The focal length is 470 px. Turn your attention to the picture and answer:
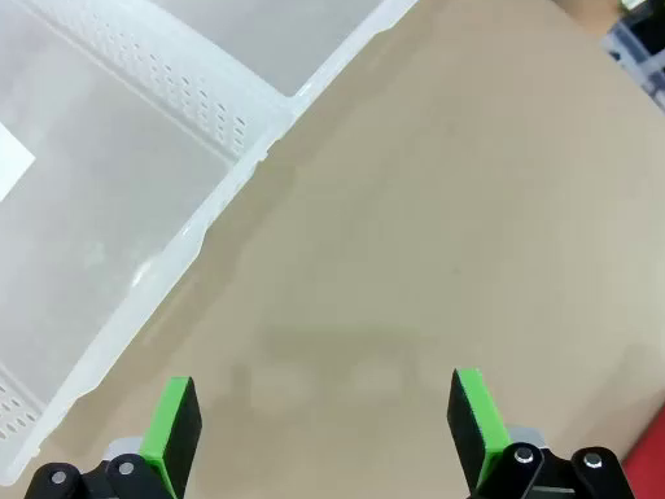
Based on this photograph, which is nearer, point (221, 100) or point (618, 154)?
point (221, 100)

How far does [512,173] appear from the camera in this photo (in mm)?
301

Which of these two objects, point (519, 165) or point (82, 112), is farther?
point (519, 165)

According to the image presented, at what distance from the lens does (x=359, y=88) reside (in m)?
0.290

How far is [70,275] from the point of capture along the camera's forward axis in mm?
239

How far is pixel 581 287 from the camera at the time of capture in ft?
0.982

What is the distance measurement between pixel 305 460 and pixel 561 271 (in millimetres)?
207

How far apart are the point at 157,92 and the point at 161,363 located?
0.157 metres

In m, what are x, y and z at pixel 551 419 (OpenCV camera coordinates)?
(0.149, 0.114, 0.282)

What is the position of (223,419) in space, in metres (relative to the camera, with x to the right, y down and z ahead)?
(-0.060, 0.094, 0.246)

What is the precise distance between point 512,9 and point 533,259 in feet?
0.661

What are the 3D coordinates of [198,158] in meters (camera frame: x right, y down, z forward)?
(-0.077, -0.052, 0.262)

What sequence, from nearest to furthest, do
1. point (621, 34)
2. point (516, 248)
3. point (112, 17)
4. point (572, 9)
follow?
point (112, 17), point (516, 248), point (572, 9), point (621, 34)

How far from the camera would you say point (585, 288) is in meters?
0.300

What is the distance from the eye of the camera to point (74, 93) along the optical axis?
253 mm

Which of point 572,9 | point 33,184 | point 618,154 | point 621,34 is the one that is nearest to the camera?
point 33,184

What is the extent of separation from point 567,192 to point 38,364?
0.361 m

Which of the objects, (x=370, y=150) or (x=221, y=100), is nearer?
(x=221, y=100)

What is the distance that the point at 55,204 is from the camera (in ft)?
0.795

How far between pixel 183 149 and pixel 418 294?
16.2 cm

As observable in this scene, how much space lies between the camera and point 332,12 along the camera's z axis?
29.2 centimetres

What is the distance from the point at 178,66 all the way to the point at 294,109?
71mm

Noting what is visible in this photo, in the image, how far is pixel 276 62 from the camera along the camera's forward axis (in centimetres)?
27.9
